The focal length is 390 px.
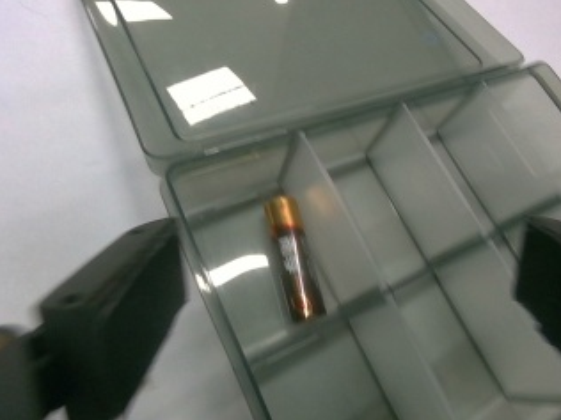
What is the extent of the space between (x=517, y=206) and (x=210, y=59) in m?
0.166

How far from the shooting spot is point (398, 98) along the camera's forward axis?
15.4 centimetres

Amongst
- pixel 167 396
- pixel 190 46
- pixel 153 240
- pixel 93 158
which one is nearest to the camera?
pixel 153 240

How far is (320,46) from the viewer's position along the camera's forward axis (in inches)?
8.42

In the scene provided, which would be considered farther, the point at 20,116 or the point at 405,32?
the point at 405,32

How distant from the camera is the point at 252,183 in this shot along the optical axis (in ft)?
0.558

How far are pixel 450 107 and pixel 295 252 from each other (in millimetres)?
110

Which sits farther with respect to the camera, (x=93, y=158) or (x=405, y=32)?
(x=405, y=32)

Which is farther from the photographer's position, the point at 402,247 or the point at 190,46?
the point at 190,46

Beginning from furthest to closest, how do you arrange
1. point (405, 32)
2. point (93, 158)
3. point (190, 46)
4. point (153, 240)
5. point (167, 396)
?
point (405, 32)
point (190, 46)
point (93, 158)
point (167, 396)
point (153, 240)

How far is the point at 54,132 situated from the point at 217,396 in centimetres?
12.4

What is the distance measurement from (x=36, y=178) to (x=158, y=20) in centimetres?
10.0

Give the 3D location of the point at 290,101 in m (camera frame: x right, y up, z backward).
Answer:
(0.005, 0.055, -0.195)

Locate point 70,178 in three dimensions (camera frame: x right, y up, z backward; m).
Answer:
(-0.083, 0.013, -0.160)

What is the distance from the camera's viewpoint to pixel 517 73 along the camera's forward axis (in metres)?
0.185

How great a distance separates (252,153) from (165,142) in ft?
0.188

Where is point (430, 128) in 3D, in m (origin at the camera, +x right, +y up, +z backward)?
(0.081, 0.044, -0.201)

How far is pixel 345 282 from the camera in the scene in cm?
14.4

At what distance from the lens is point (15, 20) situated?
18.4 centimetres

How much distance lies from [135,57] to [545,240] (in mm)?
185

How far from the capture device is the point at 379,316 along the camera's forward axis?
129mm

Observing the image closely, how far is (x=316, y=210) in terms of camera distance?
0.480ft

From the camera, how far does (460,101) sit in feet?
0.593
